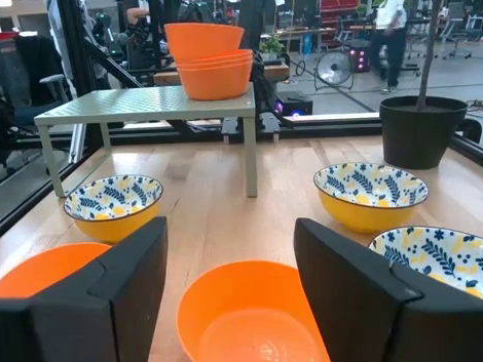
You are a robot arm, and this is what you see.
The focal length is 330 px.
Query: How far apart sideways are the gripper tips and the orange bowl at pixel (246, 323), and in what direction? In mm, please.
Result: right by 29 millimetres
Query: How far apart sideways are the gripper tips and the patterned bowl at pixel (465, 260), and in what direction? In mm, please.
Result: right by 218 millimetres
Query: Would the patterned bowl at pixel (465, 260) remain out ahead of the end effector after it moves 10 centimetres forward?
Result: yep
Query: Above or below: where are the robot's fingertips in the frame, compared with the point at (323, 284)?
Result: above
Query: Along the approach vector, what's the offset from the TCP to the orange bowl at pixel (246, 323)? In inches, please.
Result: 4.9 inches
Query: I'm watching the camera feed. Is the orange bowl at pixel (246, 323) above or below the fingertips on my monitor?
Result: below
